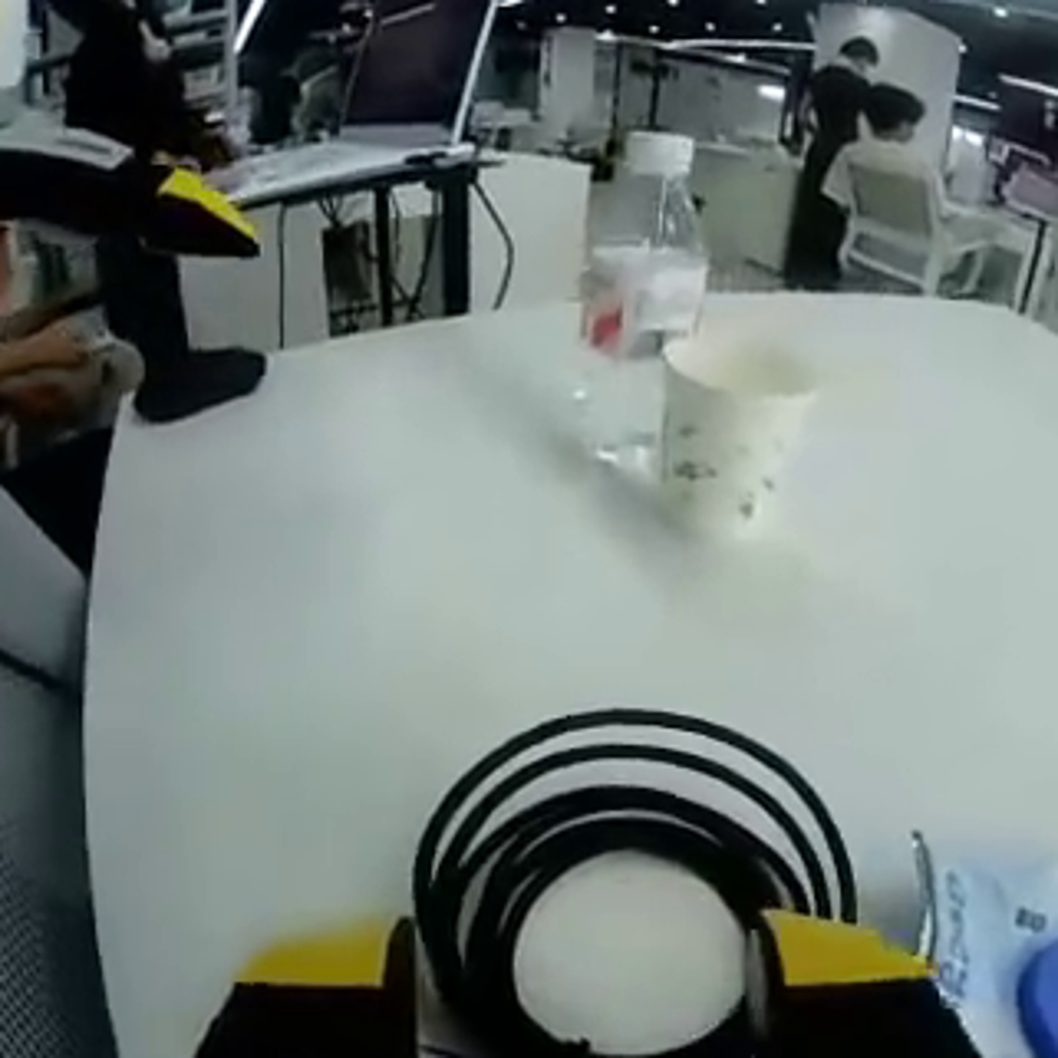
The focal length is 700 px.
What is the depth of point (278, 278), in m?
1.540
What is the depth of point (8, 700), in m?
0.198
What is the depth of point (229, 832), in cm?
19.5
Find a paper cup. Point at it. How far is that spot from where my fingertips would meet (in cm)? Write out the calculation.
Where the fingertips would meet: pixel (639, 908), depth ≈ 12.8 cm
Paper cup: pixel (763, 400), depth ≈ 27.1 cm
Forward = object depth − fingertip depth = 27.1 − 12.8 = 14.3 cm
Right of the fingertips ≈ 6.4 cm
Down from the fingertips ≈ -14.8 cm
Distance = √(forward² + right² + down²) = √(14.3² + 6.4² + (-14.8)²) = 21.6 cm
